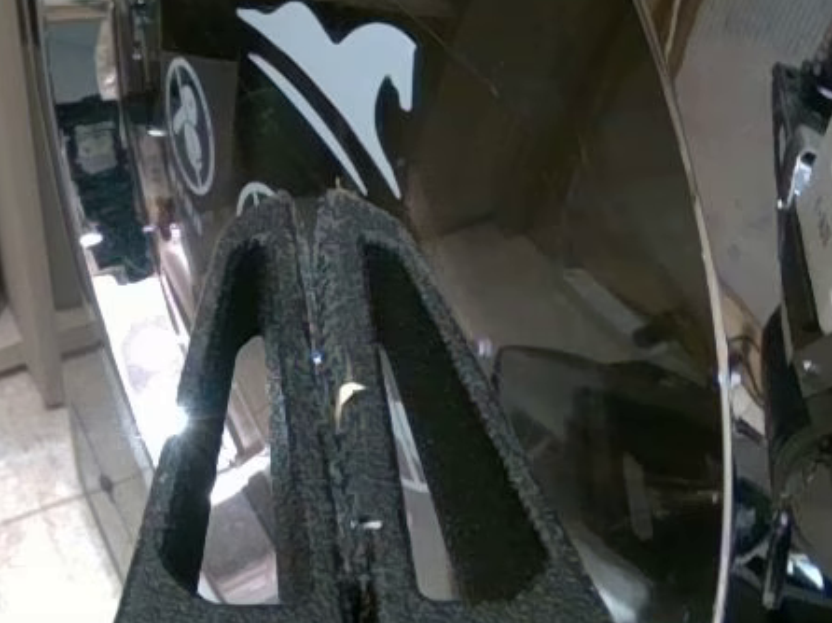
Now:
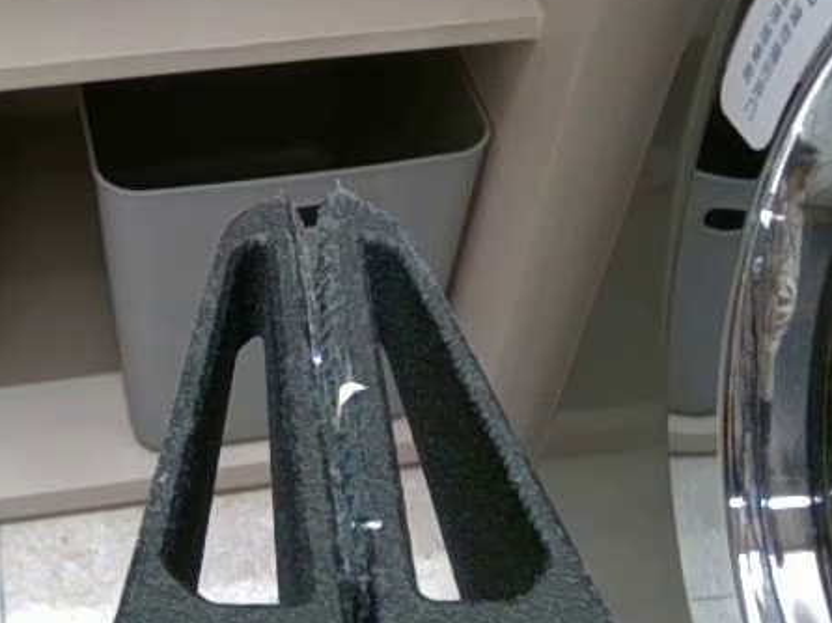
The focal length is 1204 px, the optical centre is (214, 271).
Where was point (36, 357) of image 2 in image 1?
out of view
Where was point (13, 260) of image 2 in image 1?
out of view
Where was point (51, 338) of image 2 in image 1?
out of view
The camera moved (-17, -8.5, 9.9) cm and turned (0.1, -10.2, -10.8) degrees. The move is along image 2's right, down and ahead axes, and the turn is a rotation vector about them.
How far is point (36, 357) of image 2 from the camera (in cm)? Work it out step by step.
In image 1: out of view, so can't triangulate
Estimated depth ~ 101.2 cm
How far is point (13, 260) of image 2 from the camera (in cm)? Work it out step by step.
In image 1: out of view, so can't triangulate
Estimated depth ~ 107.8 cm
